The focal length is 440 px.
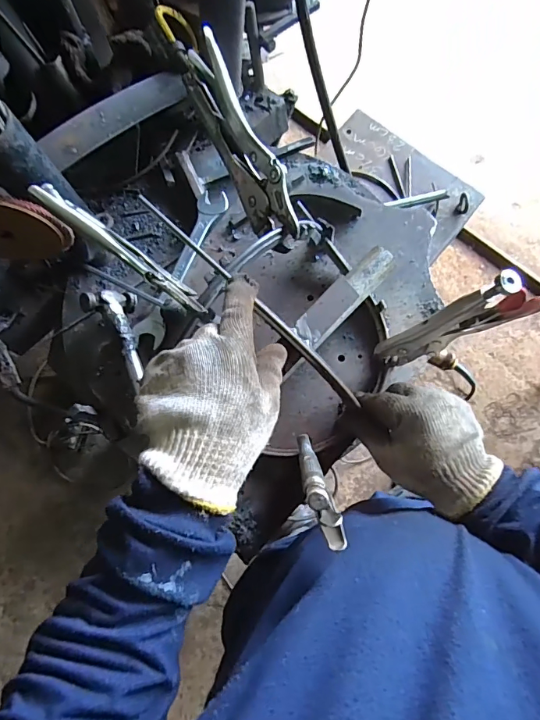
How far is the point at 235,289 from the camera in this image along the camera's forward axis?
1.143ft

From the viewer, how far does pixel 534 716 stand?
18.9 cm

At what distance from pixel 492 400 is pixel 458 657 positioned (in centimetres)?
121.4

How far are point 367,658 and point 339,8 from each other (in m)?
1.931

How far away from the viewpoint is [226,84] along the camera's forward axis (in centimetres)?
40.8

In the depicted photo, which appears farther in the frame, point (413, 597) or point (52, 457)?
point (52, 457)

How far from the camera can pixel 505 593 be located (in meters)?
0.265

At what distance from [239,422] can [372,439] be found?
0.559ft

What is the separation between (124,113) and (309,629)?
578mm

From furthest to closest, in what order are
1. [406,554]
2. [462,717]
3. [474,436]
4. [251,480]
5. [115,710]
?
[251,480]
[474,436]
[406,554]
[115,710]
[462,717]

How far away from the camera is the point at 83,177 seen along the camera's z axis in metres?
0.597

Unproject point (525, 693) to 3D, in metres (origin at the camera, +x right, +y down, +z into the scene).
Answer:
(0.117, 0.152, 0.201)

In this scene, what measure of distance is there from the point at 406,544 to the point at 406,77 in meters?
2.457

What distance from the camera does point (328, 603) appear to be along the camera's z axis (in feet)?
0.863

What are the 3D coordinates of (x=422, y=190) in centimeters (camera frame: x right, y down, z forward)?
(30.1, -33.5, 86.6)

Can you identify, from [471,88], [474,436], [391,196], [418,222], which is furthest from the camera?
[471,88]

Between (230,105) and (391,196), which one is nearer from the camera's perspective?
(230,105)

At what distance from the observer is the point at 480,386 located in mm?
1297

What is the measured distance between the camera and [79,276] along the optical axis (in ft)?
1.814

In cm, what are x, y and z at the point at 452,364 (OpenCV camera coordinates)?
(31.1, 0.7, 74.8)

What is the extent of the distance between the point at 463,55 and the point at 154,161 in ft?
7.192

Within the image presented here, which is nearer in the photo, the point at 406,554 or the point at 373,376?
the point at 406,554

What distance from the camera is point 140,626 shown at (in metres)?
0.260
